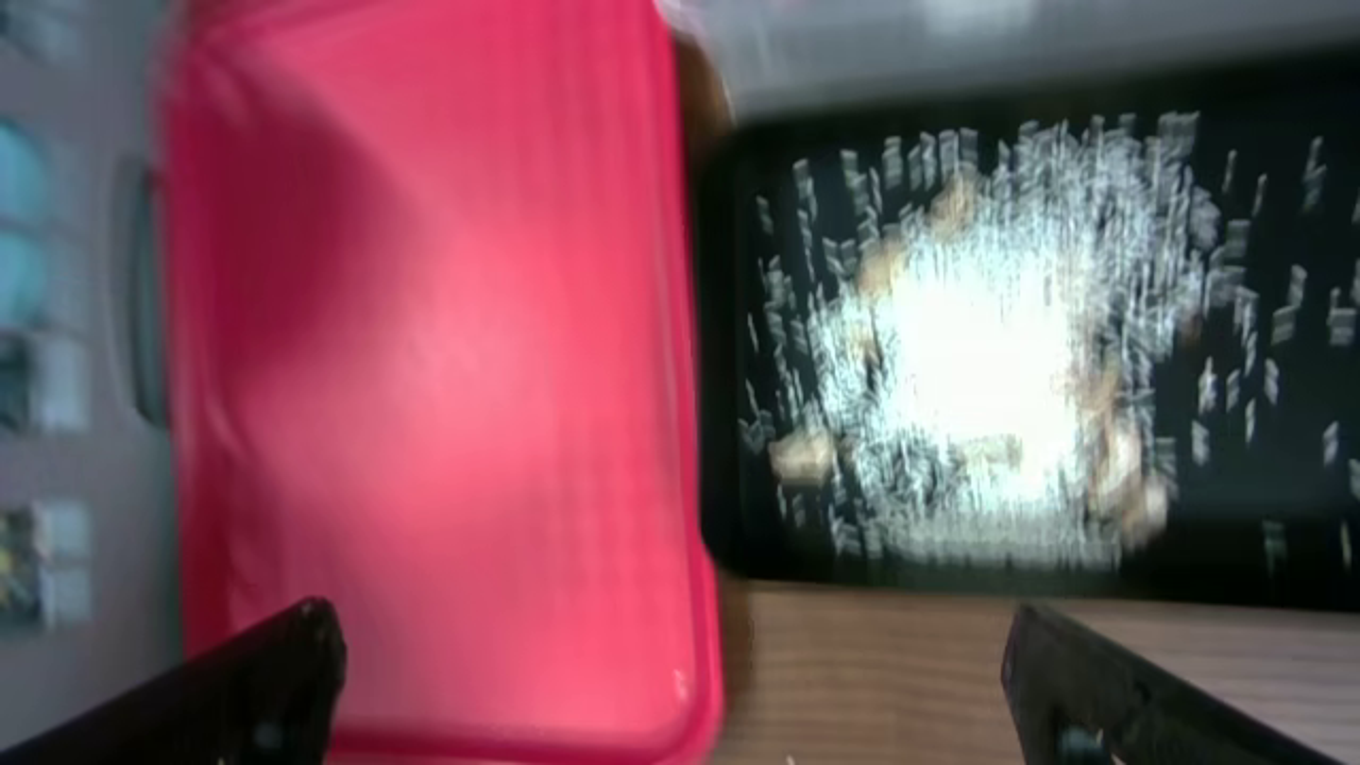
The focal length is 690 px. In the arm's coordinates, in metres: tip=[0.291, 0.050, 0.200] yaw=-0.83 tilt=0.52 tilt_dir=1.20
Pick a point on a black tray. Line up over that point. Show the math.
Black tray: at (1248, 549)
Going straight down, the gripper lands at: (794, 477)
Error right in the picture: about 0.167 m
Error up in the picture: about -0.022 m
Picture right, in the arm's axes = (cos(yaw), sin(yaw)) = (cos(-0.83), sin(-0.83)) = (0.675, -0.738)
Picture up, in the arm's axes = (-sin(yaw), cos(yaw)) = (0.738, 0.675)
Move = error right * picture right + error up * picture up = 0.167 * (0.675, -0.738) + (-0.022) * (0.738, 0.675) = (0.096, -0.138) m
New position = tip + move = (0.291, 0.050) + (0.096, -0.138) = (0.387, -0.088) m
Distance to move = sqrt(0.096^2 + (-0.138)^2) = 0.168 m
Lined up already (within 0.02 m)? 0.168 >= 0.02, so no
